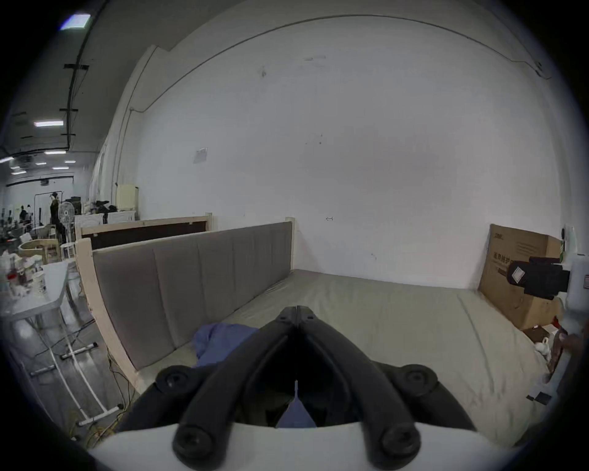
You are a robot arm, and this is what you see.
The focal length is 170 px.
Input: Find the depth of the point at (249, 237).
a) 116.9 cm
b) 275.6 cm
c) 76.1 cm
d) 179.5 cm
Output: c
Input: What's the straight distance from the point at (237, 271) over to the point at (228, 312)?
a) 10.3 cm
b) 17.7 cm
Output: b
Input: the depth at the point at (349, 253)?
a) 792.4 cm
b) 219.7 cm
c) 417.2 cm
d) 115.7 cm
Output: d
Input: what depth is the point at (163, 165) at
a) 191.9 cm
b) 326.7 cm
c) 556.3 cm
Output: a
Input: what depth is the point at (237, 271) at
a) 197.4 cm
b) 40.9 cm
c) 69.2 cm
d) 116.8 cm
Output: c
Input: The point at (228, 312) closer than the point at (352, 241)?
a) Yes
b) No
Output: a
